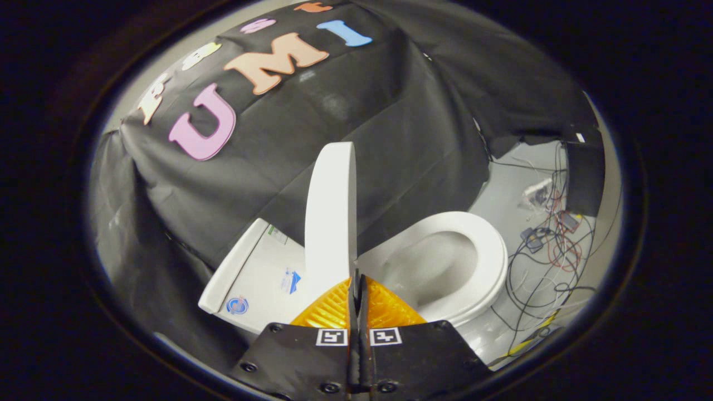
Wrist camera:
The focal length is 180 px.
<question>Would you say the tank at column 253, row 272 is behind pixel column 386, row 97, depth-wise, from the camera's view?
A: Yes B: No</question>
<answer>B: No</answer>
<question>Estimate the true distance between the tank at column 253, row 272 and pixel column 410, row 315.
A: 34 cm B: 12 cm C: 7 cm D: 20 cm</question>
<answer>A: 34 cm</answer>
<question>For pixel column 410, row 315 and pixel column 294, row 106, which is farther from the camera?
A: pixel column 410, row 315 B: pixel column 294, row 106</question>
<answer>B: pixel column 294, row 106</answer>
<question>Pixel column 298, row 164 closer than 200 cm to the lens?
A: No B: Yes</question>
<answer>B: Yes</answer>
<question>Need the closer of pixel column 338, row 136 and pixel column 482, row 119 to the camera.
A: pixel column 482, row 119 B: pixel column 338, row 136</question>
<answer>B: pixel column 338, row 136</answer>
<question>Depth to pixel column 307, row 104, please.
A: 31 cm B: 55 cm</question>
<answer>B: 55 cm</answer>
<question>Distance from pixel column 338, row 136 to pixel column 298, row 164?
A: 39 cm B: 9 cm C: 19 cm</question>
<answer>C: 19 cm</answer>
